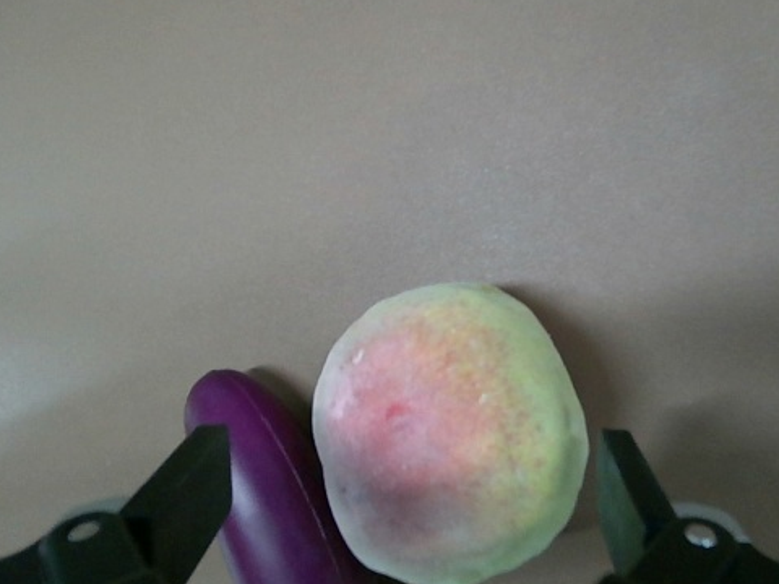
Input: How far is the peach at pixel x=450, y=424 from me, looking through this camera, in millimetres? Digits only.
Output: 145
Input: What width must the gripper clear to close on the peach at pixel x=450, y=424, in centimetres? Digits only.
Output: 6.7
